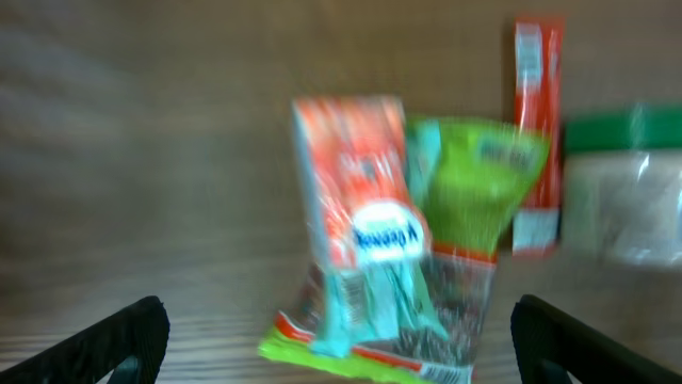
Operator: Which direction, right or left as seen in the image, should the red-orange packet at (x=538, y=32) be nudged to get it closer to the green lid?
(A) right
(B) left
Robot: A
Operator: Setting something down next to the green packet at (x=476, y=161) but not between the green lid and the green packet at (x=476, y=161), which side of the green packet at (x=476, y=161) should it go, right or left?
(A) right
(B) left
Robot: B
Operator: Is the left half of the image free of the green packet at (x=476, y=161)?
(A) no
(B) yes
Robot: B
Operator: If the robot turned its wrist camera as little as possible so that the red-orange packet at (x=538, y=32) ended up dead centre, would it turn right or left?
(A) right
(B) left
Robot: A
